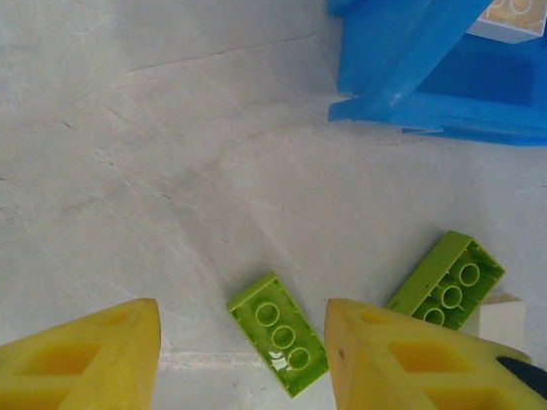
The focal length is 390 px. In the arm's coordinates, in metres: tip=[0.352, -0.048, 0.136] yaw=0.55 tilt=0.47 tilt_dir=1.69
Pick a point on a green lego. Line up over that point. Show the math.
Green lego: pixel (278, 332)
Spot straight below the gripper: (194, 233)
Offset right in the picture: about 0.043 m
Offset up in the picture: about -0.054 m
Picture right, in the arm's axes = (cos(yaw), sin(yaw)) = (cos(0.55), sin(0.55)) = (0.853, 0.523)
Picture up, in the arm's axes = (-sin(yaw), cos(yaw)) = (-0.523, 0.853)
Move = offset right * picture right + offset up * picture up = 0.043 * (0.853, 0.523) + (-0.054) * (-0.523, 0.853) = (0.065, -0.024) m
Goal = tip + move = (0.352, -0.048) + (0.065, -0.024) = (0.417, -0.072) m
Length of the move = sqrt(0.065^2 + (-0.024)^2) = 0.069 m
Lined up before moving (within 0.02 m)? 0.069 >= 0.02, so no
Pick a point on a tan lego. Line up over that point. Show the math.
Tan lego: pixel (514, 2)
Spot straight below the gripper: (194, 233)
Offset right in the picture: about 0.165 m
Offset up in the picture: about 0.120 m
Picture right, in the arm's axes = (cos(yaw), sin(yaw)) = (cos(0.55), sin(0.55)) = (0.853, 0.523)
Picture up, in the arm's axes = (-sin(yaw), cos(yaw)) = (-0.523, 0.853)
Move = offset right * picture right + offset up * picture up = 0.165 * (0.853, 0.523) + 0.120 * (-0.523, 0.853) = (0.078, 0.189) m
Goal = tip + move = (0.352, -0.048) + (0.078, 0.189) = (0.430, 0.141) m
Length of the move = sqrt(0.078^2 + 0.189^2) = 0.204 m
Lined up before moving (within 0.02 m)? 0.204 >= 0.02, so no
